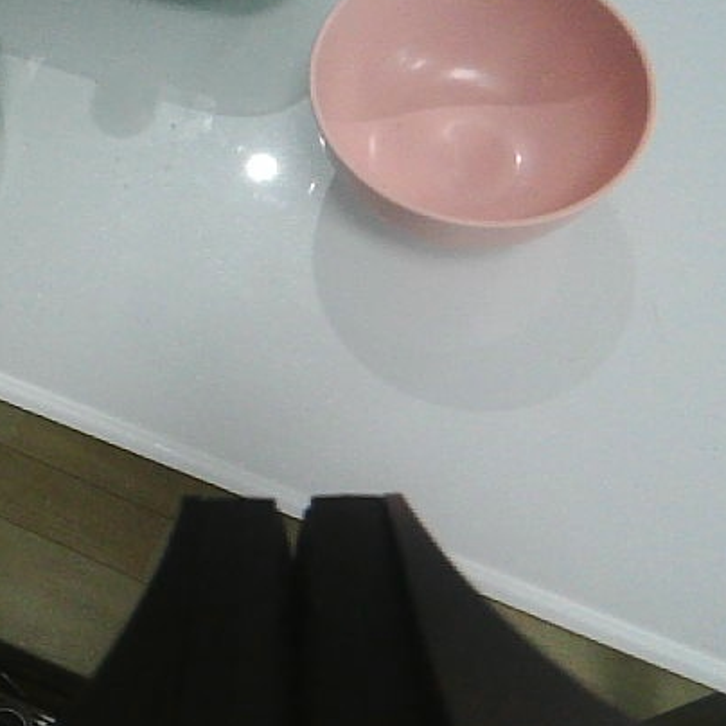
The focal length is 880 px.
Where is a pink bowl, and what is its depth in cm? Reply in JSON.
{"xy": [484, 88], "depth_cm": 39.6}
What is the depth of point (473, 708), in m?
0.070
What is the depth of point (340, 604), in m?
0.088
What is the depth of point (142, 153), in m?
0.404
